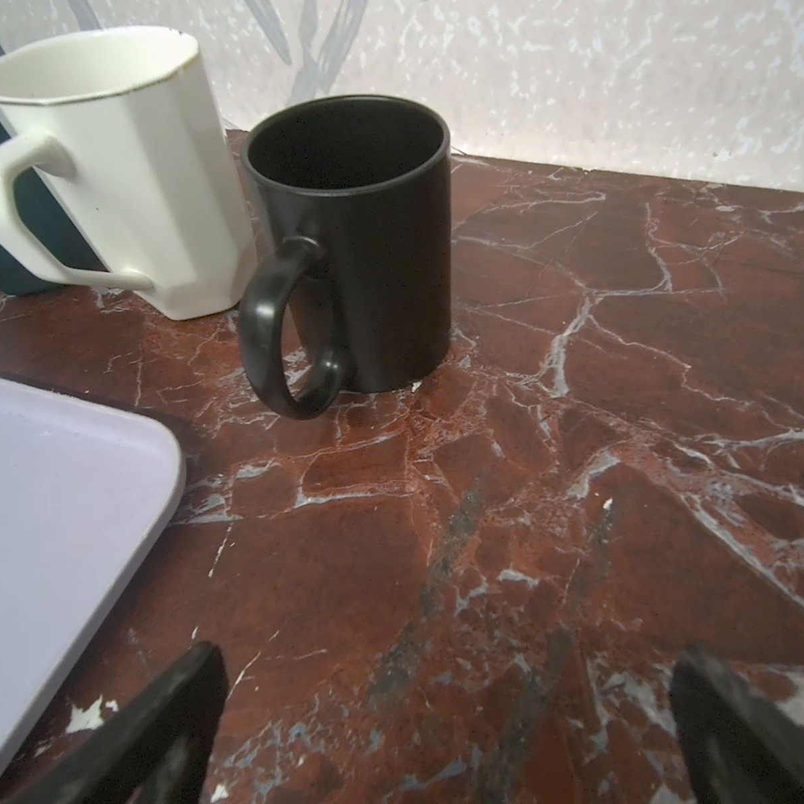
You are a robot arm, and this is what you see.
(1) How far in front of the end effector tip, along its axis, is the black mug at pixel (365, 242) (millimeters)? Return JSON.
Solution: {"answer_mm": 110}
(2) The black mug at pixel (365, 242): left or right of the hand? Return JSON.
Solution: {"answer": "left"}
